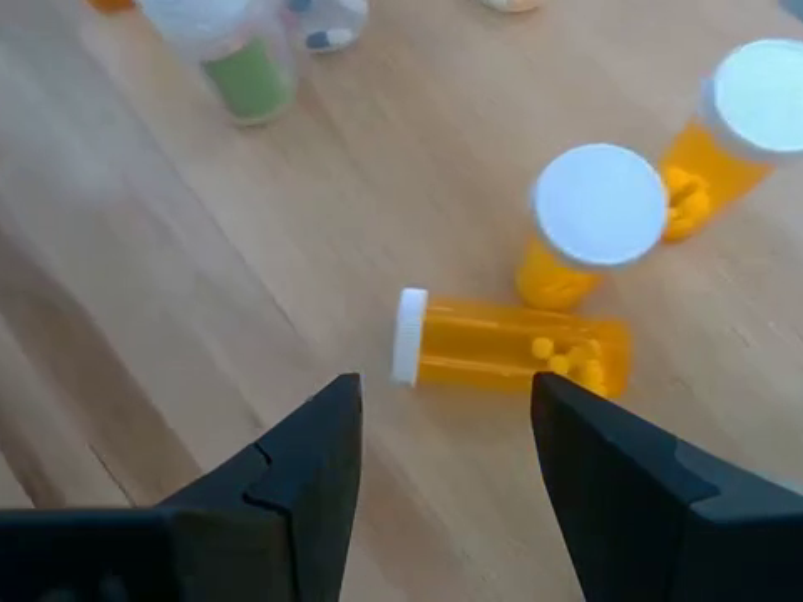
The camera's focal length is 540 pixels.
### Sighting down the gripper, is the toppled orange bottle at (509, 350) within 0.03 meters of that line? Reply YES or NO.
YES

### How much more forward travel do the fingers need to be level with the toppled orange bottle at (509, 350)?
~1.4 inches

